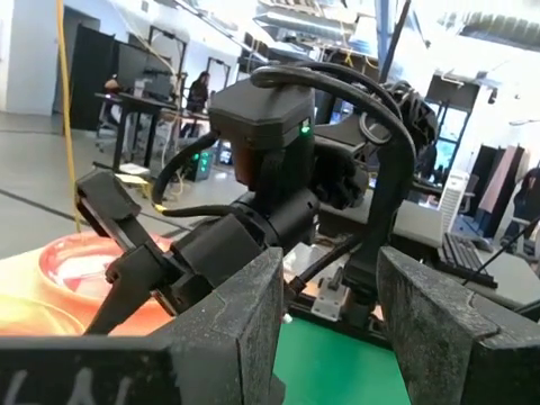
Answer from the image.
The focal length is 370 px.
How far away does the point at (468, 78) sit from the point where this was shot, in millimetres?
About 4800 mm.

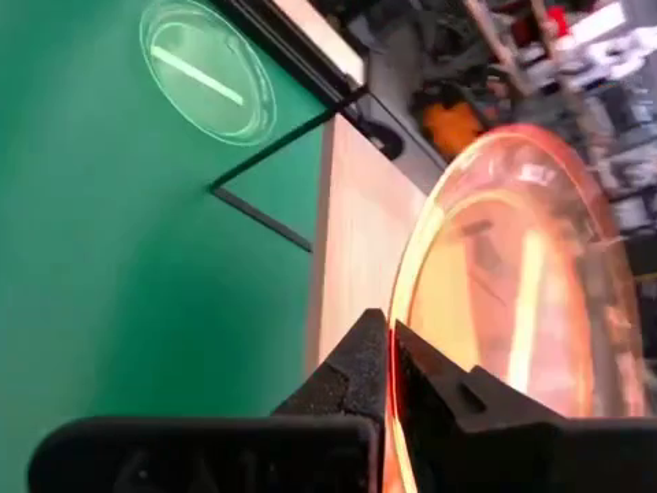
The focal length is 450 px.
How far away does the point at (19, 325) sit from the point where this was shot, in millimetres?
About 255 mm.

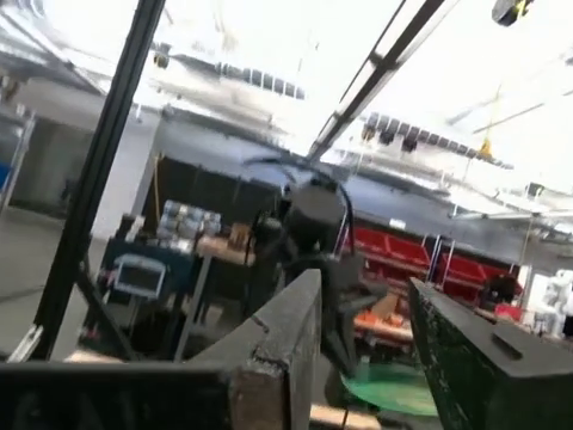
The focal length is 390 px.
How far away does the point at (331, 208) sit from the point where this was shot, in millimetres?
About 467 mm.

